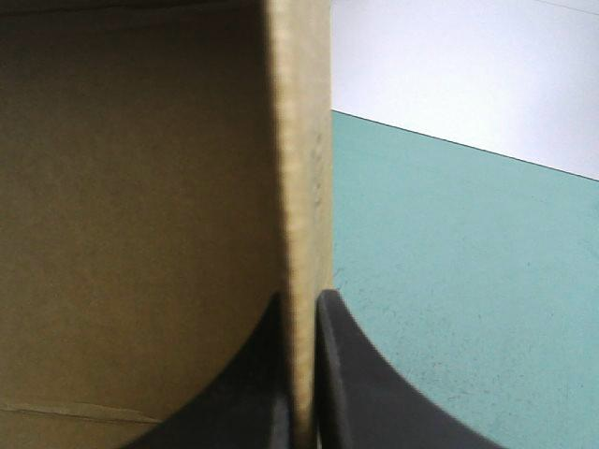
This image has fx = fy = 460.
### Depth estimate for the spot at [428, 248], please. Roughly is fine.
0.50m

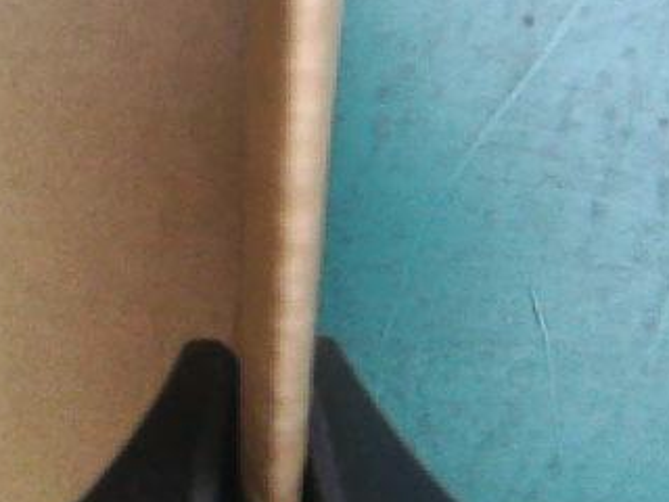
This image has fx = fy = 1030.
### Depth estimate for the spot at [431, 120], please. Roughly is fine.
0.20m

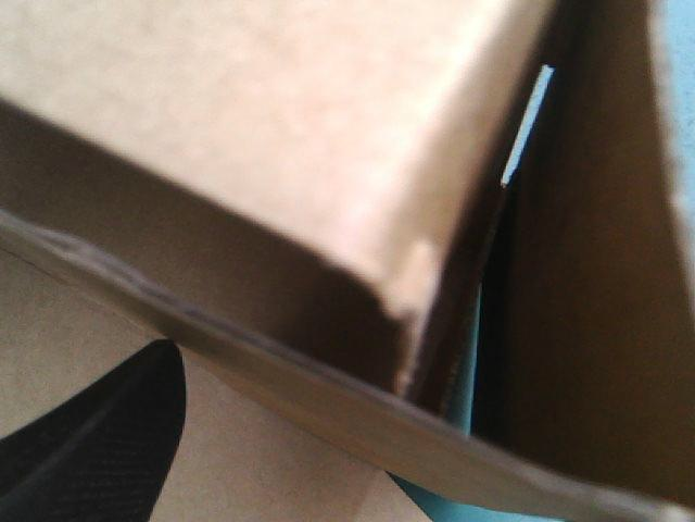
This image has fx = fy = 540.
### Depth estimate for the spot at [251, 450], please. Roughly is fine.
0.22m

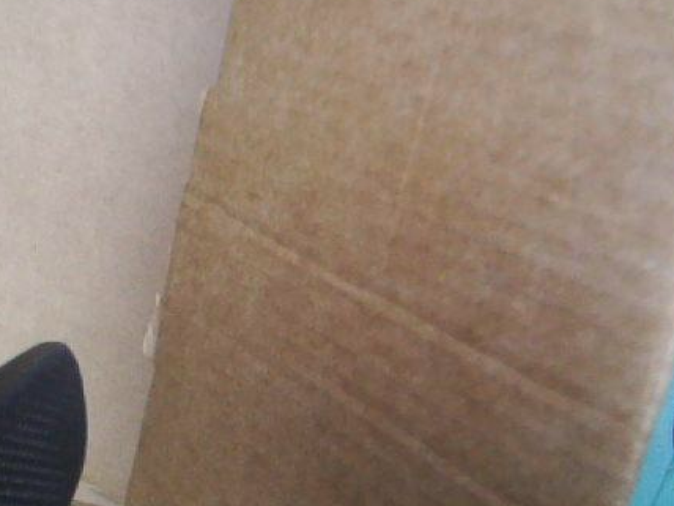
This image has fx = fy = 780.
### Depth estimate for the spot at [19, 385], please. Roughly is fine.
0.11m

